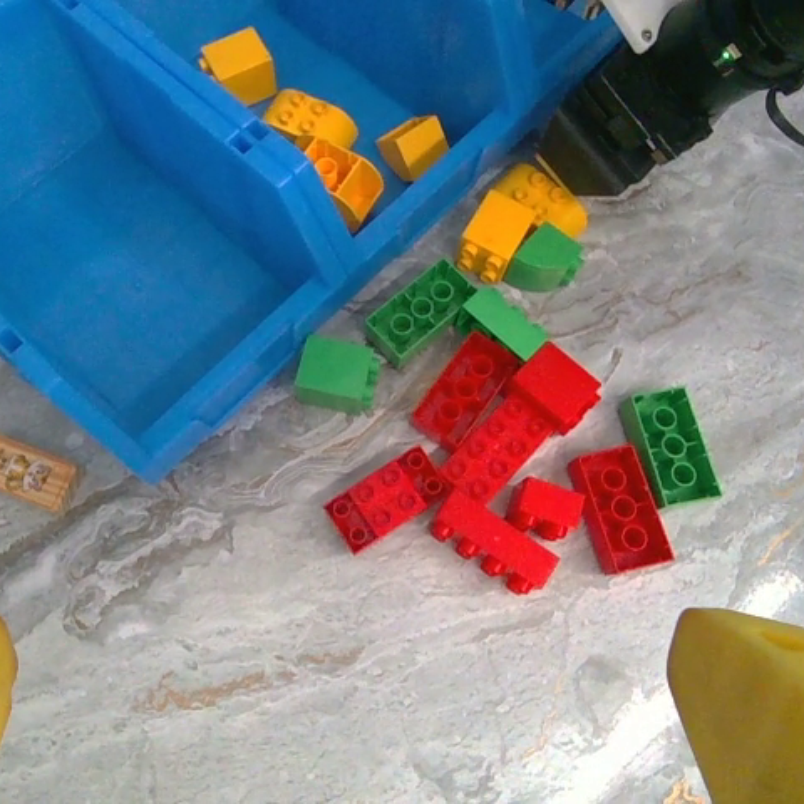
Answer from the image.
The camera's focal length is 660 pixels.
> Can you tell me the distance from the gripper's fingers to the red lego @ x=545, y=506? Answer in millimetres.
272 millimeters
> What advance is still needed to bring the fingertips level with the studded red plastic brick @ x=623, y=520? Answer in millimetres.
218 millimeters
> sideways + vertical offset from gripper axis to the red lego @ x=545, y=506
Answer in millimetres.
109 millimeters right and 123 millimeters down
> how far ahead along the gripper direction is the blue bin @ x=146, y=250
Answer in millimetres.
357 millimeters
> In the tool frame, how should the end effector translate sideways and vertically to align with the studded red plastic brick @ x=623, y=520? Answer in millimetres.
152 millimeters right and 133 millimeters down
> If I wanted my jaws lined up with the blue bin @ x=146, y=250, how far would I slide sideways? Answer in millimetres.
123 millimeters left
